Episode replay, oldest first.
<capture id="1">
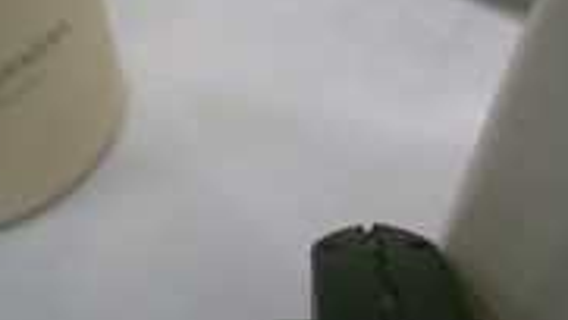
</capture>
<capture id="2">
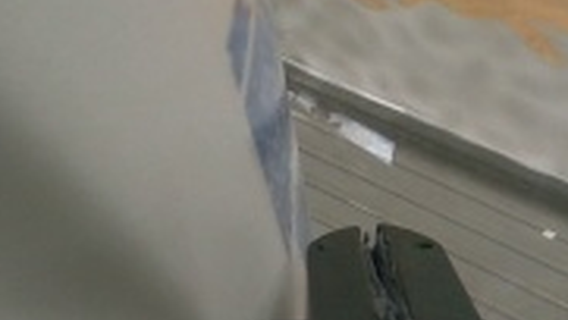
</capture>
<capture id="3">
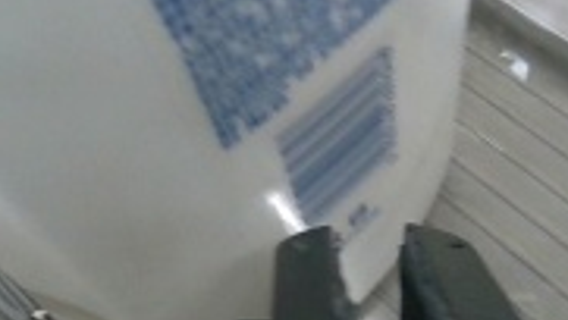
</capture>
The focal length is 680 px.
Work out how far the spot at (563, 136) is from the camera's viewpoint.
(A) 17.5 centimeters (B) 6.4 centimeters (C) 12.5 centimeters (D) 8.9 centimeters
A
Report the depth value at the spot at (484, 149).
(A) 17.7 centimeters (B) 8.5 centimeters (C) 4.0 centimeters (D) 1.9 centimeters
A
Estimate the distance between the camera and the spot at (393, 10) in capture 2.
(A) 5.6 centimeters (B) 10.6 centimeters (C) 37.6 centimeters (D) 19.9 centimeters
D
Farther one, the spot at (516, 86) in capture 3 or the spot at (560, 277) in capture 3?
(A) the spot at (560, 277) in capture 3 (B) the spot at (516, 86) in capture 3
B
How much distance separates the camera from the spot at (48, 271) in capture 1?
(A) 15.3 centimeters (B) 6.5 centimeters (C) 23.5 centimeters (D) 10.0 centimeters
A
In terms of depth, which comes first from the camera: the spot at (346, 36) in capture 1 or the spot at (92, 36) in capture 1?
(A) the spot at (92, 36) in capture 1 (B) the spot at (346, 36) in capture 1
A
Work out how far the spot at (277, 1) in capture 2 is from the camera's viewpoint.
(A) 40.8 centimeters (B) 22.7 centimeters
B
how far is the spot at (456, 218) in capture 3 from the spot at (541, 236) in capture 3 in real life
2.1 centimeters
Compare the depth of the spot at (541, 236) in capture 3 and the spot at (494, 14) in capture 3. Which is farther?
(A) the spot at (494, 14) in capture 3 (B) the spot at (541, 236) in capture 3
A
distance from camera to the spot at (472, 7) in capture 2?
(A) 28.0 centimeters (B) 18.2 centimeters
B
